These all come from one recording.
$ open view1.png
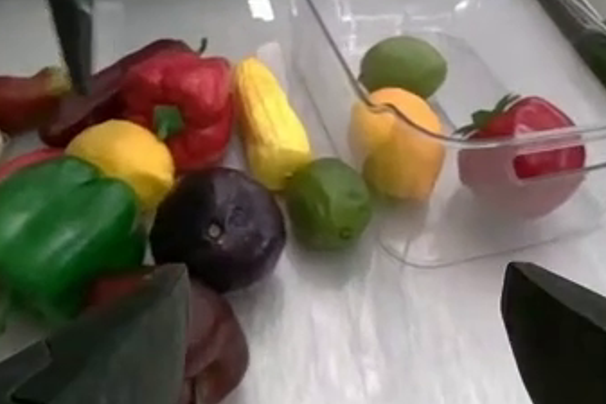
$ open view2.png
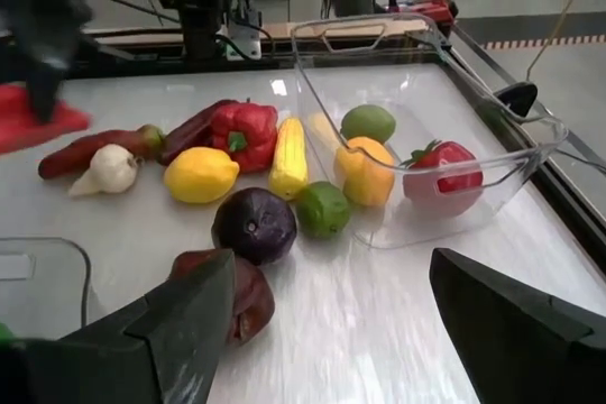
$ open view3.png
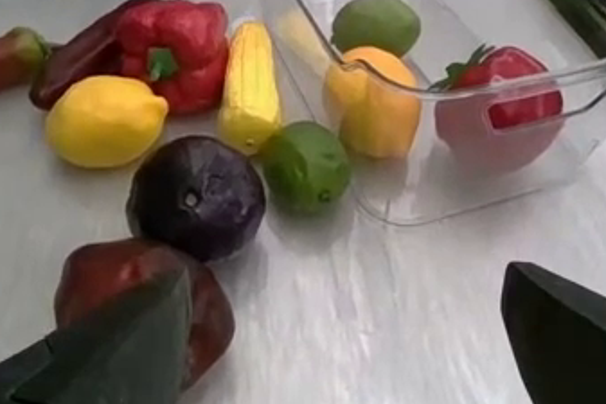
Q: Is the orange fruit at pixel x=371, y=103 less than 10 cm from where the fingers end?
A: No.
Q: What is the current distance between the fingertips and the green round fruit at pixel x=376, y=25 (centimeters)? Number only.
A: 31.9
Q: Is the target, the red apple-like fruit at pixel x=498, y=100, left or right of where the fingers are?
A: right
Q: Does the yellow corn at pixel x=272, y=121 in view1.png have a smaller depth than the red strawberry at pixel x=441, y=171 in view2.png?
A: No.
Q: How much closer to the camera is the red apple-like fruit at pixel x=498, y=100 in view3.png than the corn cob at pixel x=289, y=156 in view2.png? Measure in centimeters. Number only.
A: 10.2
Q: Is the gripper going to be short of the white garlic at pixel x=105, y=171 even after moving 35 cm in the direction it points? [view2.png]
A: No.
